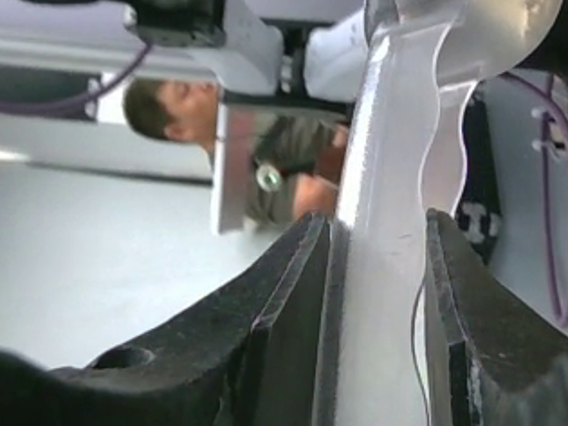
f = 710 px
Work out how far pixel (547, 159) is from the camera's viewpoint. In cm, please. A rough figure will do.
56
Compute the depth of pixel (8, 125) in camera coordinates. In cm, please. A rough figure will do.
374
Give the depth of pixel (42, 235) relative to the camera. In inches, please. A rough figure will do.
135
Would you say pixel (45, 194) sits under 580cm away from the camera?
yes
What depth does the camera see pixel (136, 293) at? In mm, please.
3224
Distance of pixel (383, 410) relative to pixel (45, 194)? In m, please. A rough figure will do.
3.67
